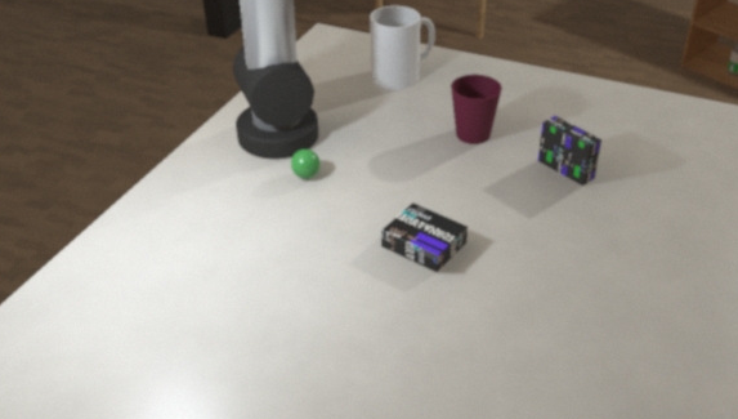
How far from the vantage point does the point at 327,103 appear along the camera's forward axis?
1.39 meters

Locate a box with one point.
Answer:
[424,236]

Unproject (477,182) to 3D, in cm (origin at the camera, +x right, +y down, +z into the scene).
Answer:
(15.7, -3.9, 120.6)

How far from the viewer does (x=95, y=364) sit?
0.95m

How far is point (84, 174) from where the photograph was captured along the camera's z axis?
246.6 centimetres

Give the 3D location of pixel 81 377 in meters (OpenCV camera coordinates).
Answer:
(-0.314, 0.183, 0.937)

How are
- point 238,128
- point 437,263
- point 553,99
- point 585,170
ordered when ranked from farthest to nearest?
point 553,99
point 238,128
point 585,170
point 437,263

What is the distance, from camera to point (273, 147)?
1.24 m

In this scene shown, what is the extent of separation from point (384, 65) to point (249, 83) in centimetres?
28.5

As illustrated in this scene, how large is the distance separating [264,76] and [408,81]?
0.32 metres

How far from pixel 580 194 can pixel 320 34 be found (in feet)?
2.12

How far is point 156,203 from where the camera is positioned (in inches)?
46.53

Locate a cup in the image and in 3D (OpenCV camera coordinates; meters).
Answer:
(474, 111), at (0.158, -0.146, 1.237)

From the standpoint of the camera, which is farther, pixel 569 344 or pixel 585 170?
pixel 585 170

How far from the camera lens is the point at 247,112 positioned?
1.30m

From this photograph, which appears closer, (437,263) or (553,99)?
(437,263)

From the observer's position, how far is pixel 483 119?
4.098 ft

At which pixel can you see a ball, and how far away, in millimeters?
(305, 164), 1191 millimeters

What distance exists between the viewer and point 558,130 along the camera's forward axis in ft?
3.88

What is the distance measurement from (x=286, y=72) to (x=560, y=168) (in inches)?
16.54
